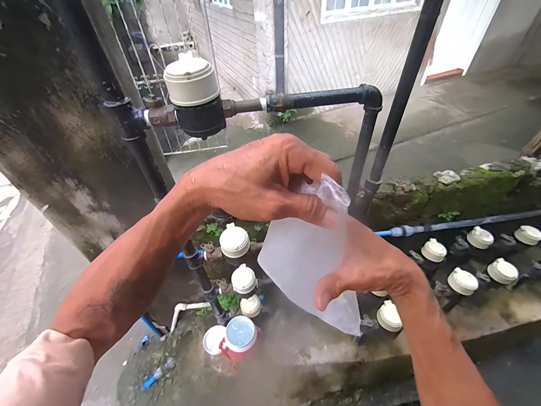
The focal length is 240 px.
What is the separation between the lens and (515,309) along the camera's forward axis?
122.3 cm

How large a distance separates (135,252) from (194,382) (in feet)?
3.760

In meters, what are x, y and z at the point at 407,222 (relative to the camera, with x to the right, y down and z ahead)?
(0.622, 0.088, 1.110)

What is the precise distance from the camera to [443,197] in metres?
0.991

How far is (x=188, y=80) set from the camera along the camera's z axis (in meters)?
0.374

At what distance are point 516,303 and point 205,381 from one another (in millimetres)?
1576

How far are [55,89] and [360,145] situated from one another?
653mm

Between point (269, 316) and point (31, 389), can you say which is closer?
point (31, 389)

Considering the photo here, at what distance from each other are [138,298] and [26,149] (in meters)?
0.561

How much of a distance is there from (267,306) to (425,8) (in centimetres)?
112.9

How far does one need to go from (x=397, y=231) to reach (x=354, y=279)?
93.9 centimetres

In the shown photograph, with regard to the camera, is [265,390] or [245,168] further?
[265,390]

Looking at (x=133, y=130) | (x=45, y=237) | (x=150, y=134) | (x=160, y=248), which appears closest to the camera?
(x=160, y=248)

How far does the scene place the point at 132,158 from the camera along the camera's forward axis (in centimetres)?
62.4

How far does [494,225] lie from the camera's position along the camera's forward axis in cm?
123.7

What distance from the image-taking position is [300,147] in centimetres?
18.9

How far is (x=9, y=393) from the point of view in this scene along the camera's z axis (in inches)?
7.23

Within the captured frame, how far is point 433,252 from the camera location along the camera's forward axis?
1.092m

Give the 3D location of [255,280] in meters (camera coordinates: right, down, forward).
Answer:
(-0.053, 0.282, 0.883)

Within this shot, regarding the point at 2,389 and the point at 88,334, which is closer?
the point at 2,389

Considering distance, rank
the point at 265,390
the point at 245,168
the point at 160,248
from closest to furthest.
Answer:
the point at 245,168, the point at 160,248, the point at 265,390

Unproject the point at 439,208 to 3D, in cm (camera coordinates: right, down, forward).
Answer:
(73.2, 2.4, 105.7)

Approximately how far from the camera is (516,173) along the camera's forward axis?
3.300 feet
